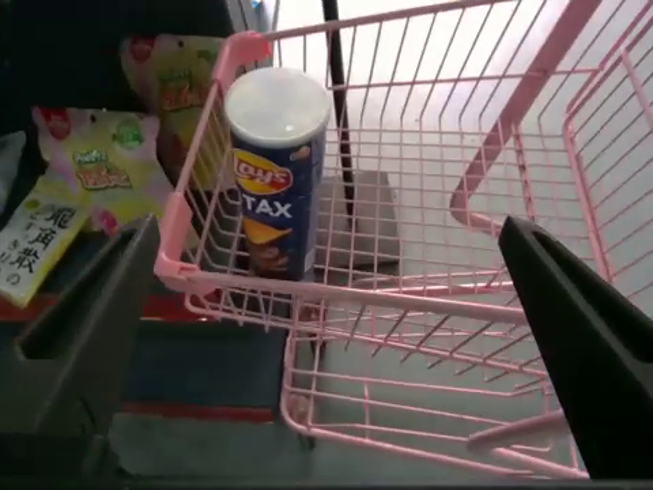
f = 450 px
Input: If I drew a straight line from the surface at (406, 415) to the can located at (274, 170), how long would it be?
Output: around 30.4 in
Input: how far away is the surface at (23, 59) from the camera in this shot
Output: around 23.6 in
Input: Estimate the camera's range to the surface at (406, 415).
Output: around 36.8 in
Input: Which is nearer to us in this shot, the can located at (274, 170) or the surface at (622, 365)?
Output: the surface at (622, 365)
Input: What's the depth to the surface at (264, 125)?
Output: around 11.0 in
